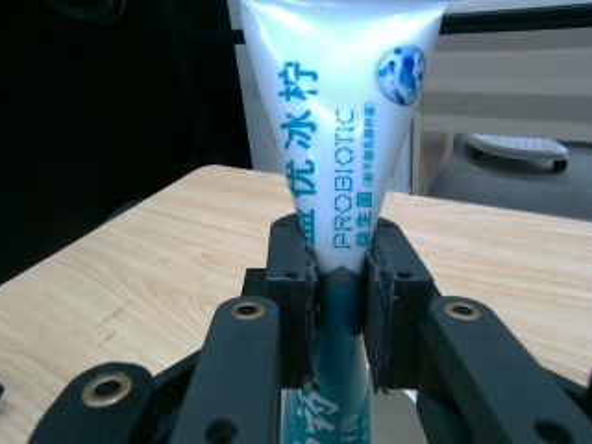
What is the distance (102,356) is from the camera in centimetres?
29.9

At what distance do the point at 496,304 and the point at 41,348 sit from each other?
35.0 centimetres

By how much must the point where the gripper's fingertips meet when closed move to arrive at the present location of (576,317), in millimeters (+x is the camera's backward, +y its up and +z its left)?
(-165, -60, -186)

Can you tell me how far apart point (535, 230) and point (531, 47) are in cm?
98.9

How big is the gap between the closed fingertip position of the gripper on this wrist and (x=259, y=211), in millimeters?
352

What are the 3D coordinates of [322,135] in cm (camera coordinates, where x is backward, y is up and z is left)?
(-7.6, 1.6, -0.5)

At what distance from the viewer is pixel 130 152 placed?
143.7cm

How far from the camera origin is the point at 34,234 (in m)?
1.237

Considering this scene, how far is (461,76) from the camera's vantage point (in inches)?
48.72

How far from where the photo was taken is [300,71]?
72mm

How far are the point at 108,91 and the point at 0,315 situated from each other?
1134 millimetres

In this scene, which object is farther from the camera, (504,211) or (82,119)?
(82,119)

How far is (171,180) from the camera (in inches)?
63.65

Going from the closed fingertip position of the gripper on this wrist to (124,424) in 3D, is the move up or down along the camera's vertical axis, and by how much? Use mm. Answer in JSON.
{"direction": "down", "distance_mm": 19}

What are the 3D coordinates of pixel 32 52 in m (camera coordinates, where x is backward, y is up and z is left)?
(-1.098, 0.466, 0.724)

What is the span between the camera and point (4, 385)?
0.940 feet

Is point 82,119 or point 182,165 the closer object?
point 82,119

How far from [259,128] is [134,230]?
1291 mm

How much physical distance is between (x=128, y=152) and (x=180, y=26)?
0.463 metres

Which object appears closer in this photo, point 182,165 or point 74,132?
point 74,132

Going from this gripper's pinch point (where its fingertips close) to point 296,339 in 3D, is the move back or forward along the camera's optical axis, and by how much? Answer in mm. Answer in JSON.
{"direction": "back", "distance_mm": 34}

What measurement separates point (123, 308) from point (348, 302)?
0.305m

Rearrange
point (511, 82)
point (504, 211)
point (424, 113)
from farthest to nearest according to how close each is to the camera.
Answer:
point (424, 113), point (511, 82), point (504, 211)

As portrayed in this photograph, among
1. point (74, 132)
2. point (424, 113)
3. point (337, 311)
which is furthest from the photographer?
point (424, 113)

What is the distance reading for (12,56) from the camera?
1.061 metres

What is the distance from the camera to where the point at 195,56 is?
1378mm

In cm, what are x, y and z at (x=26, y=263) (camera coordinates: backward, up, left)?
(-125.0, -13.0, 84.0)
